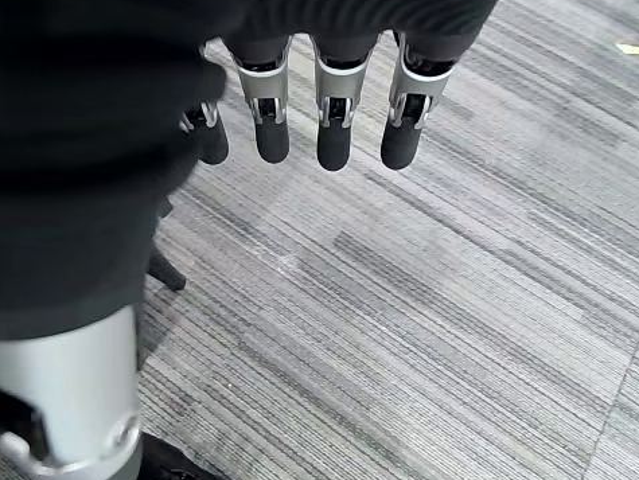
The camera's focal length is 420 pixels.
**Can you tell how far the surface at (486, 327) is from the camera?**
603 millimetres.

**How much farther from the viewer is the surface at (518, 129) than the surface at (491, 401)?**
175 millimetres.

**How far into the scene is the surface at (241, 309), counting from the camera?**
595 millimetres.

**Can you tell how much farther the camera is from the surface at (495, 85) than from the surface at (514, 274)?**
141 millimetres.

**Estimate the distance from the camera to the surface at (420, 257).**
640 millimetres.

